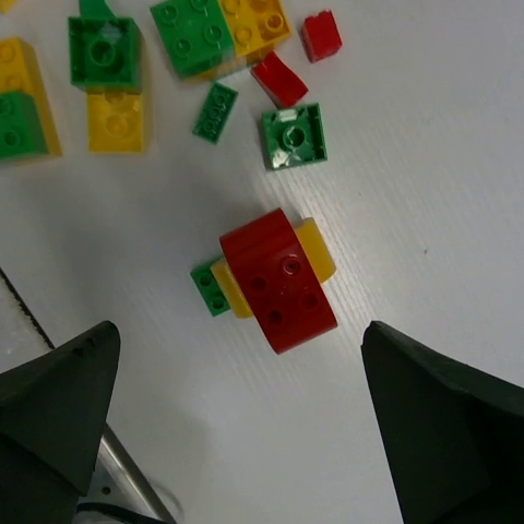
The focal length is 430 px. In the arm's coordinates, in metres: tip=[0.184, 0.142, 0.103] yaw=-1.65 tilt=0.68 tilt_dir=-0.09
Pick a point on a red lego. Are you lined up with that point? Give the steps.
Red lego: pixel (263, 251)
Going straight down, the gripper lands at: (240, 306)
Offset right in the image ≈ 0.010 m
Offset up in the image ≈ 0.024 m
Image right, in the arm's axes = (cos(yaw), sin(yaw)) = (cos(-1.65), sin(-1.65)) = (-0.079, -0.997)
Image up, in the arm's axes = (-sin(yaw), cos(yaw)) = (0.997, -0.079)
Move = offset right × image right + offset up × image up = 0.010 × (-0.079, -0.997) + 0.024 × (0.997, -0.079) = (0.023, -0.012) m
Target = tip + move = (0.184, 0.142) + (0.023, -0.012) = (0.207, 0.130) m
Distance to move = √(0.023² + (-0.012)²) = 0.026 m
Lined up (within 0.02 m)? 0.026 ≥ 0.02, so no
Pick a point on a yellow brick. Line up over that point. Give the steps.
Yellow brick: pixel (3, 66)
Going straight down, the gripper lands at: (240, 306)
Offset right in the image ≈ -0.128 m
Offset up in the image ≈ 0.118 m
Image right, in the arm's axes = (cos(yaw), sin(yaw)) = (cos(-1.65), sin(-1.65)) = (-0.079, -0.997)
Image up, in the arm's axes = (-sin(yaw), cos(yaw)) = (0.997, -0.079)
Move = offset right × image right + offset up × image up = -0.128 × (-0.079, -0.997) + 0.118 × (0.997, -0.079) = (0.128, 0.118) m
Target = tip + move = (0.184, 0.142) + (0.128, 0.118) = (0.312, 0.260) m
Distance to move = √(0.128² + 0.118²) = 0.174 m
Lined up already (within 0.02 m)? 0.174 ≥ 0.02, so no
